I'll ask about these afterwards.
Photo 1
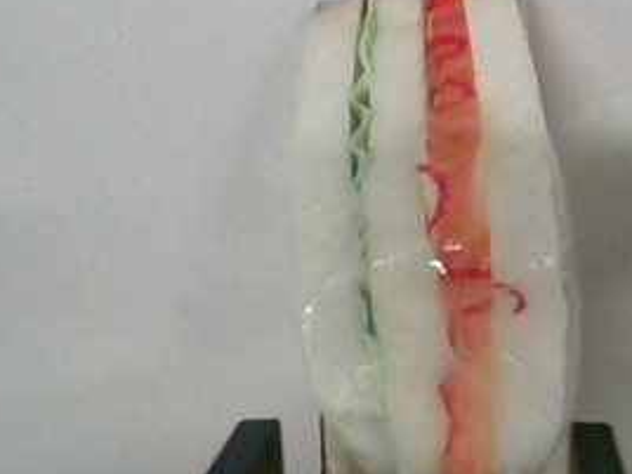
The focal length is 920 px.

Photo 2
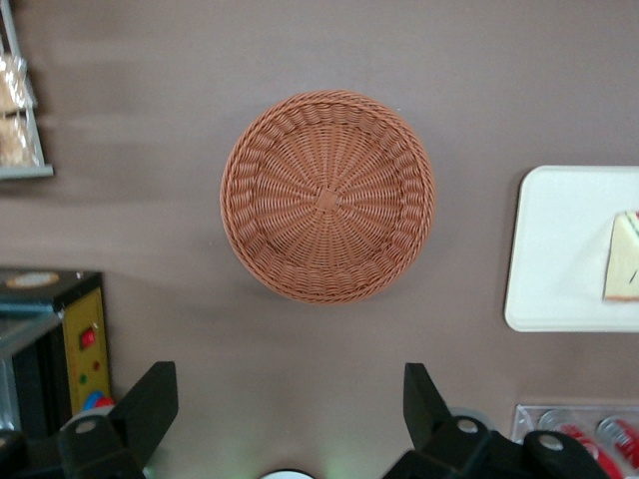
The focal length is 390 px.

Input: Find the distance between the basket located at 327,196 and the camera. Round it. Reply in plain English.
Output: The basket located at 327,196 has a depth from the camera of 56 centimeters.
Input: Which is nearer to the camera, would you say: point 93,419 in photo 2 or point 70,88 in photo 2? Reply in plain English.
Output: Of point 93,419 in photo 2 and point 70,88 in photo 2, the shallower in depth is point 93,419 in photo 2.
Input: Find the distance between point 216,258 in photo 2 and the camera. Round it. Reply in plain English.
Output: Measured from the camera, point 216,258 in photo 2 is 60 centimeters away.
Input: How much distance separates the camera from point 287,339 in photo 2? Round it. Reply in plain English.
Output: Point 287,339 in photo 2 appears at a camera distance of 63 centimeters.
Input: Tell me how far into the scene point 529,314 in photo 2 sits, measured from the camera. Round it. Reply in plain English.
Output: Along the camera's viewing axis, point 529,314 in photo 2 is 63 centimeters out.
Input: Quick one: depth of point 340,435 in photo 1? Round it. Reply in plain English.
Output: The range from the camera to point 340,435 in photo 1 is 16 centimeters.
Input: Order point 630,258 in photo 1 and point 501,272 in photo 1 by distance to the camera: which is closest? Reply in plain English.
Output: Of point 630,258 in photo 1 and point 501,272 in photo 1, the camera is closer to point 501,272 in photo 1.
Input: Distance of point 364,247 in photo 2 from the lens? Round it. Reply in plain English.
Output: The range from the camera to point 364,247 in photo 2 is 58 centimeters.
